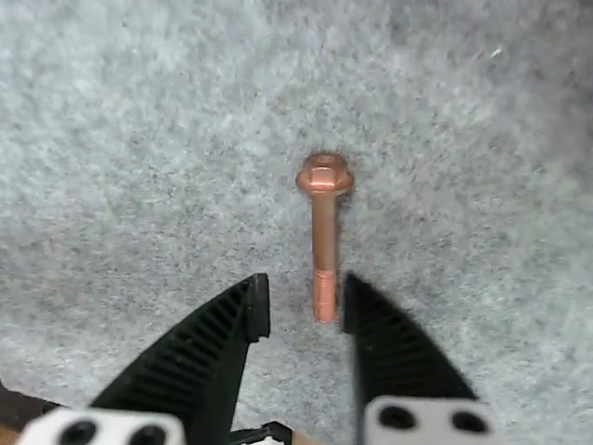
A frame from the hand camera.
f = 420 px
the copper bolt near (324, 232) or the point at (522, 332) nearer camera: the copper bolt near (324, 232)
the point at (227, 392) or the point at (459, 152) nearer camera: the point at (227, 392)
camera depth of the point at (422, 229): 175 mm
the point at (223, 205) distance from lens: 169 mm
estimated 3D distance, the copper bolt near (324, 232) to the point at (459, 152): 59 mm
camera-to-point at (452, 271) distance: 185 mm
